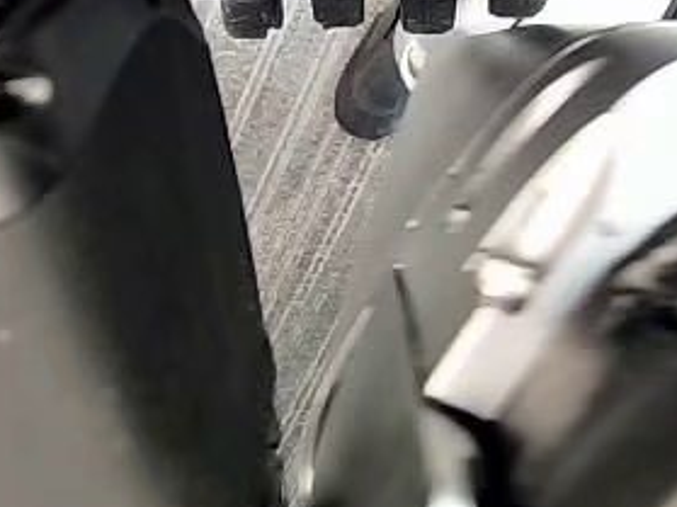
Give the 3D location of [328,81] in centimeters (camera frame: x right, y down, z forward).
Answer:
(-0.8, -15.0, 62.5)

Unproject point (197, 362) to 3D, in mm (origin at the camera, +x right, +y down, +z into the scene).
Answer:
(-10, 8, 56)

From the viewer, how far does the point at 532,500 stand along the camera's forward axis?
8.0 centimetres

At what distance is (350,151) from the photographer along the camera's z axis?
64.5cm

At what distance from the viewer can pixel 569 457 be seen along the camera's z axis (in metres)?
0.080

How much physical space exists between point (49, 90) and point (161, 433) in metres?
0.025

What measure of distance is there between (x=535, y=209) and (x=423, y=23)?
48 mm

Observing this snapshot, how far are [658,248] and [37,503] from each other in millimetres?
76

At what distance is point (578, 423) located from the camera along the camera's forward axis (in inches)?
3.24

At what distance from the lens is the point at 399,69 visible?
0.598 meters

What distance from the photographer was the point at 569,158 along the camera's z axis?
0.116 metres

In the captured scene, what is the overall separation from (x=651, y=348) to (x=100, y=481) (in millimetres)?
60

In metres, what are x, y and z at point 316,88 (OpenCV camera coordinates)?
(-0.018, -0.144, 0.628)

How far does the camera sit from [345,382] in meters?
0.108

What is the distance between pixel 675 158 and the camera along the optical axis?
0.354ft

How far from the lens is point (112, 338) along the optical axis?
0.161 ft

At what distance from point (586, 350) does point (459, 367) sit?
1.6 cm
